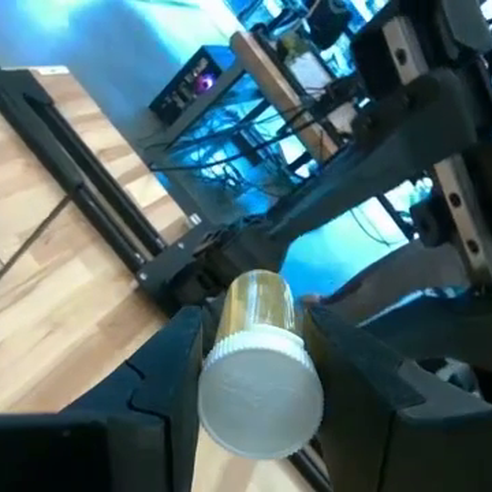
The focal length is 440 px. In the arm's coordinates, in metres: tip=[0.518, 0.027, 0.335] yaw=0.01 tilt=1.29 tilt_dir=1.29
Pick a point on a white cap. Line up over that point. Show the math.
White cap: at (258, 358)
Going straight down, the gripper lands at: (247, 327)
Gap right in the image: about -0.015 m, after correcting for the viewing angle (in raw pixels, the point is right of the landing spot)
Gap up in the image: about -0.022 m
Image right, in the arm's axes = (cos(yaw), sin(yaw)) = (cos(0.01), sin(0.01)) = (1.000, 0.010)
Image up, in the arm's axes = (-sin(yaw), cos(yaw)) = (-0.010, 1.000)
Move = gap right * image right + gap up * image up = -0.015 * (1.000, 0.010) + (-0.022) * (-0.010, 1.000) = (-0.015, -0.022) m
Goal = tip + move = (0.518, 0.027) + (-0.015, -0.022) = (0.503, 0.005) m
Distance to move = sqrt((-0.015)^2 + (-0.022)^2) = 0.027 m
Lined up before moving (within 0.02 m)? 0.027 >= 0.02, so no
